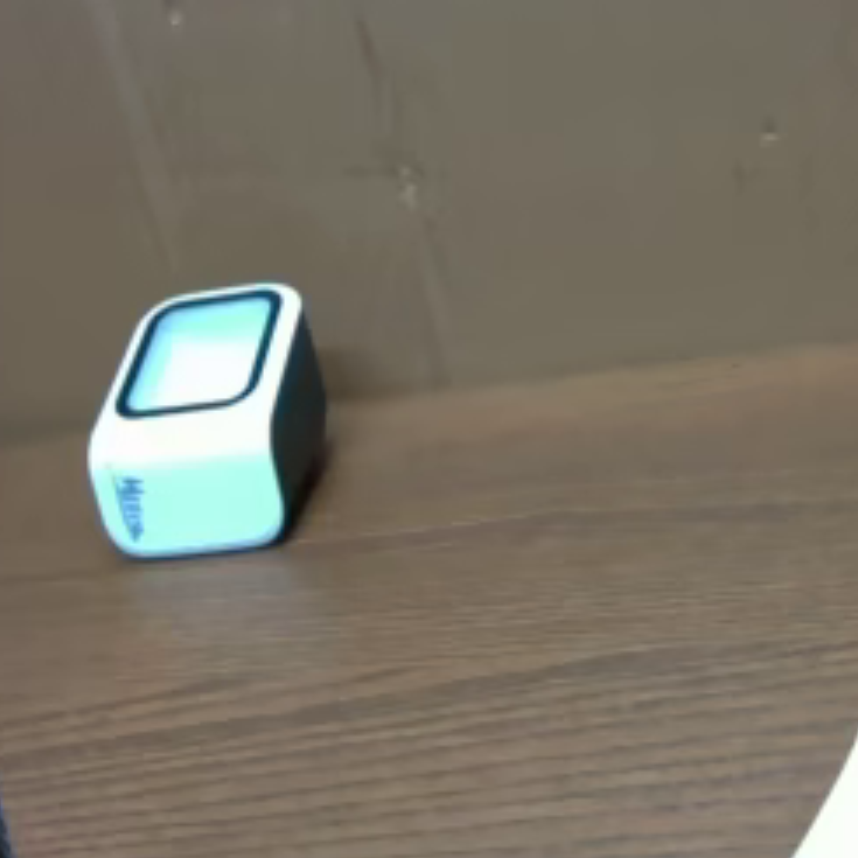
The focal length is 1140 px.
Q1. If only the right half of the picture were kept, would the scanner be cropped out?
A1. Yes.

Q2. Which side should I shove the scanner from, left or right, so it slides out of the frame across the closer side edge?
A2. Right.

